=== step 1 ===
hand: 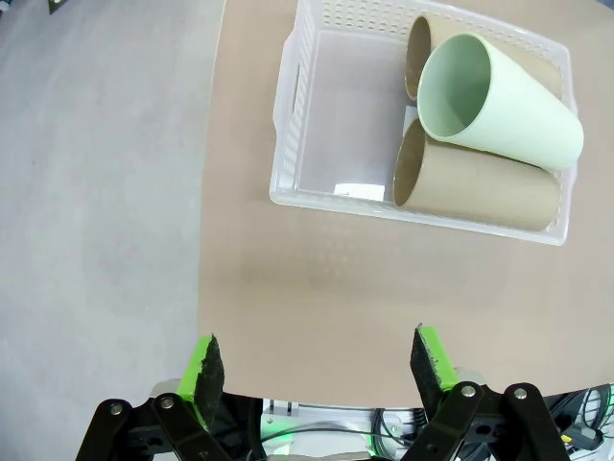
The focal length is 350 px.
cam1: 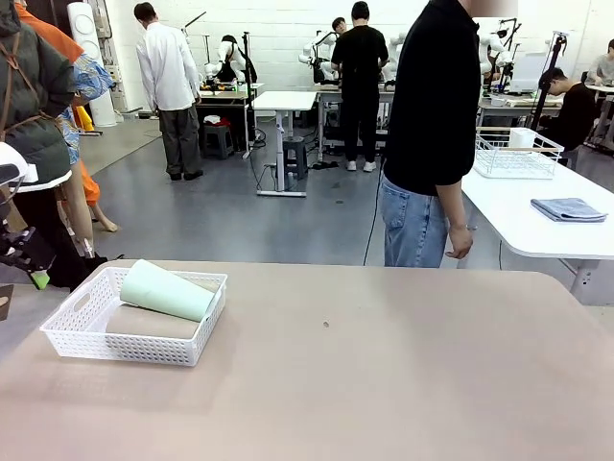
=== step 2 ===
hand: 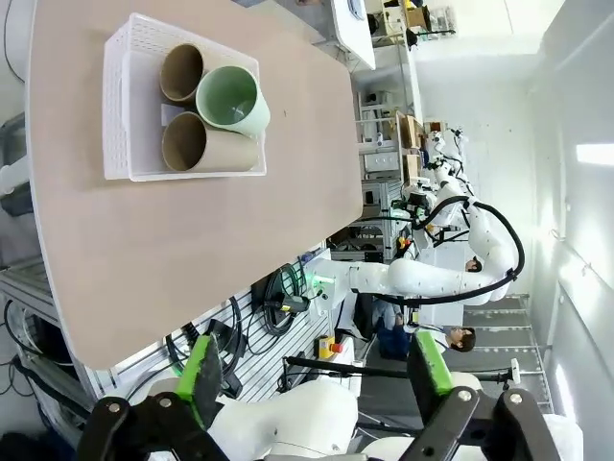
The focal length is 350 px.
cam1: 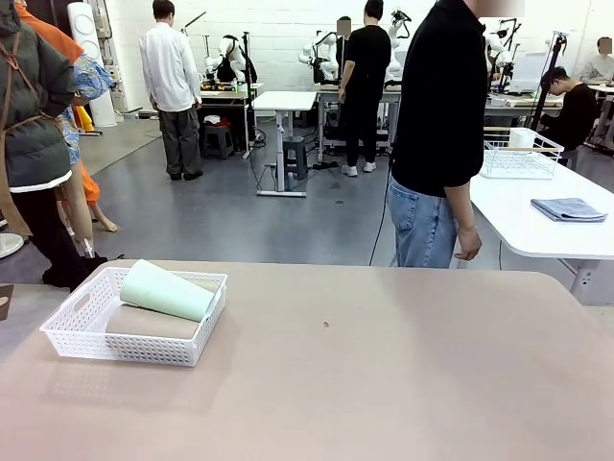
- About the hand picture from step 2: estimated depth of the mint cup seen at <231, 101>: 0.484 m
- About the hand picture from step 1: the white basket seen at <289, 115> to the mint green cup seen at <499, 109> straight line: 0.174 m
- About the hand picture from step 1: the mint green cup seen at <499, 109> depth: 0.190 m
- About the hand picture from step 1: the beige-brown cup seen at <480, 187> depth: 0.261 m
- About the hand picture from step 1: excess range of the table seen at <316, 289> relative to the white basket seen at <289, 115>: 0.072 m
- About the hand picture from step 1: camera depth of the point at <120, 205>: 1.158 m
